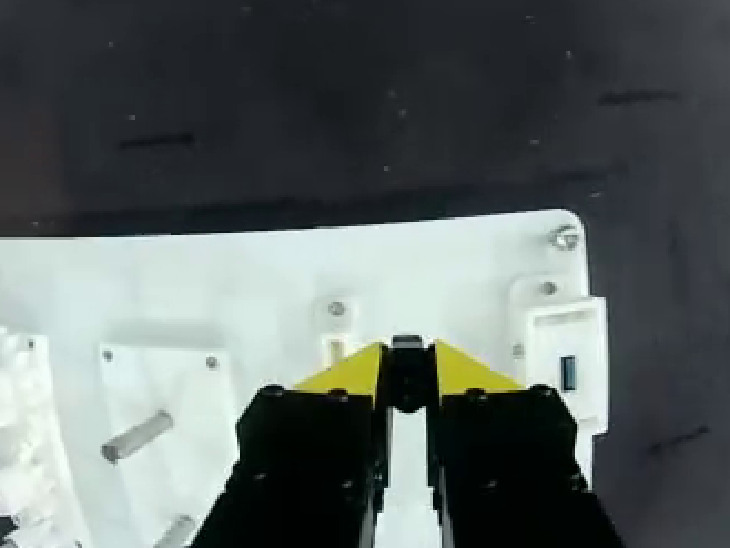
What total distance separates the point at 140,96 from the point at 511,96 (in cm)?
16.4

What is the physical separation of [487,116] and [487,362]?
9.6 centimetres

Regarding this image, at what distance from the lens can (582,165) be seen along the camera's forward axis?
17.1cm

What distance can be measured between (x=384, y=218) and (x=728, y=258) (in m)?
0.156

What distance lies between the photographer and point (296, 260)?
17.4 centimetres

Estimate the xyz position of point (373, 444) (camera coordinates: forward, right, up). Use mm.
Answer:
(76, 1, -29)

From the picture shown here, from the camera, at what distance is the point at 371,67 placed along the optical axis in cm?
17.7

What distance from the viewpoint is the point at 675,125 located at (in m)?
0.166

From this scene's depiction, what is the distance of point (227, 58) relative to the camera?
7.19 inches

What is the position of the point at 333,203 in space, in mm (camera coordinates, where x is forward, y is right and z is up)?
(180, -12, 27)

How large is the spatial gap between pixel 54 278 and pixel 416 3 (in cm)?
20.6

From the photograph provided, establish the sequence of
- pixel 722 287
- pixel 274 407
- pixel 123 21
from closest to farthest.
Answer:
pixel 274 407
pixel 722 287
pixel 123 21

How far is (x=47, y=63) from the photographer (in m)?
0.191

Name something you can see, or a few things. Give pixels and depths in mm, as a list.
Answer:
- board (256, 271): 175 mm

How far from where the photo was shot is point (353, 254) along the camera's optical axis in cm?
17.2

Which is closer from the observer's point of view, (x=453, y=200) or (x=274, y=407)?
(x=274, y=407)

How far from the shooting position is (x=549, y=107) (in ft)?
0.562

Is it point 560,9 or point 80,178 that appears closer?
point 560,9
